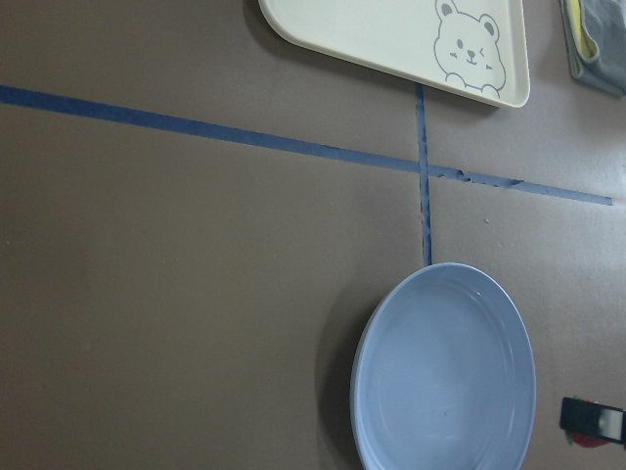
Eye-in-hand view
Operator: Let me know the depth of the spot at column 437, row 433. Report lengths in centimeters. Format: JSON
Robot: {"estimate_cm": 36.6}
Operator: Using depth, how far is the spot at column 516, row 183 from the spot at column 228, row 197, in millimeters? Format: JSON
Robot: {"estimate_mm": 314}
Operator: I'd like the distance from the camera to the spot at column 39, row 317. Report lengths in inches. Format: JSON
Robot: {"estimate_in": 9.5}
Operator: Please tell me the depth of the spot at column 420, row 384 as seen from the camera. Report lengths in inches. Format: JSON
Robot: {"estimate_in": 14.3}
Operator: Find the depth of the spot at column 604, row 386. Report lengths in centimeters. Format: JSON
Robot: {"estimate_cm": 50.8}
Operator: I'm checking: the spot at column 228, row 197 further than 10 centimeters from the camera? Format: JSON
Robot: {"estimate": true}
